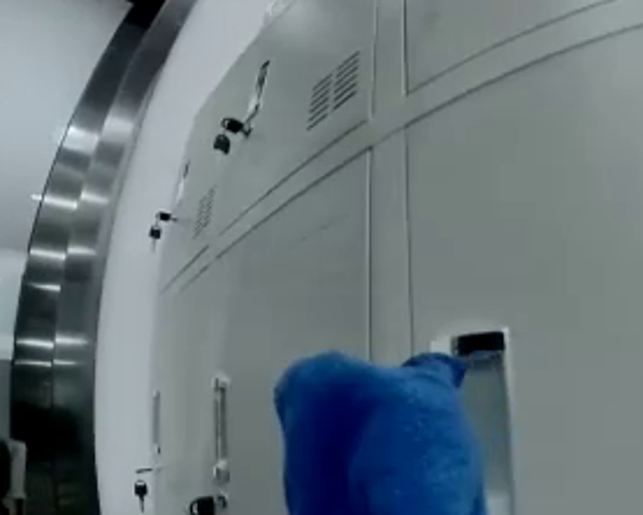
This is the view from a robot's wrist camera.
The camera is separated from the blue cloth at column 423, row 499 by 3.1 inches.
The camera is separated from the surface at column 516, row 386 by 5.0 inches.
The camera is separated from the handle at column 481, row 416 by 5.3 inches.
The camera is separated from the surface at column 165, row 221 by 28.0 inches.
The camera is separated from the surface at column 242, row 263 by 15.2 inches.
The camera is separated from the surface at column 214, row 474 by 13.3 inches.
